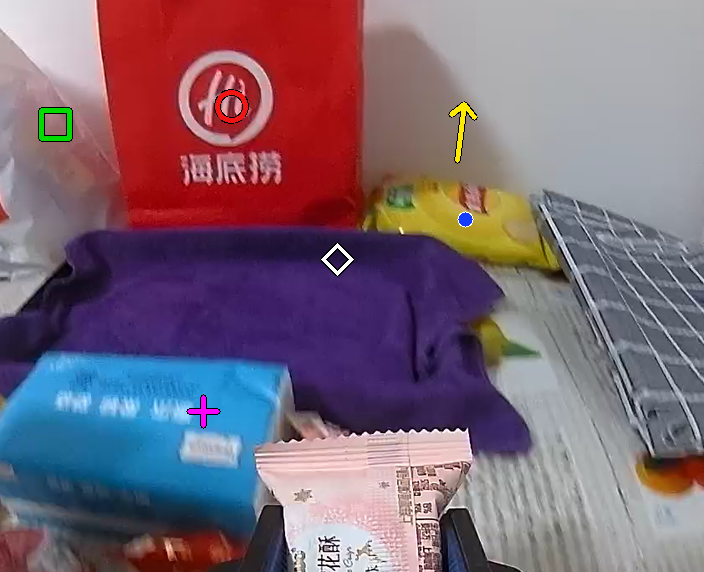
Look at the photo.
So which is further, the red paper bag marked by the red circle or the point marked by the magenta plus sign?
The red paper bag marked by the red circle is the more distant one.
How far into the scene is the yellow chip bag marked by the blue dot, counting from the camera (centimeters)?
I'd estimate 47.4 cm.
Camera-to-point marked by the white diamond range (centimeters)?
I'd estimate 44.9 cm.
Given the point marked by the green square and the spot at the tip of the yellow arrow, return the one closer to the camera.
The point marked by the green square is closest.
